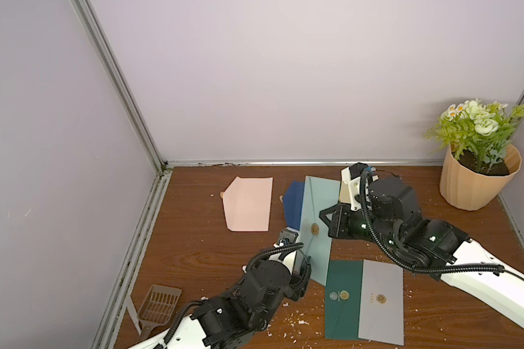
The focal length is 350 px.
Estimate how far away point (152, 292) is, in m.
0.926
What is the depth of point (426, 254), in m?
0.511
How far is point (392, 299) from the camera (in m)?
0.913
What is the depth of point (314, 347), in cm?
84.0
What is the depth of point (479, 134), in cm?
89.9
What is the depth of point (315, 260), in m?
0.758
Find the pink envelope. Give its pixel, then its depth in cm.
(247, 201), 112.9 cm
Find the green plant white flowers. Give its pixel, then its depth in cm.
(478, 130), 89.9 cm
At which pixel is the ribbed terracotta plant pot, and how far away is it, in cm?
(465, 188), 100.9 cm
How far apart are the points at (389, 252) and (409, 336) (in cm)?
43.2
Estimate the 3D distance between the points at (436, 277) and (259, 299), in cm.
27.5
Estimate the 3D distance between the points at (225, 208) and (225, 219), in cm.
3.6
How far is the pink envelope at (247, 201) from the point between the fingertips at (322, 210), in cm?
45.7
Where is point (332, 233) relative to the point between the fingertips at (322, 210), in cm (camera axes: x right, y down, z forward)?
1.5, 3.8, -9.3
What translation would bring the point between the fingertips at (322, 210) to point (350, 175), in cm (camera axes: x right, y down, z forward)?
5.1, -6.9, -6.0
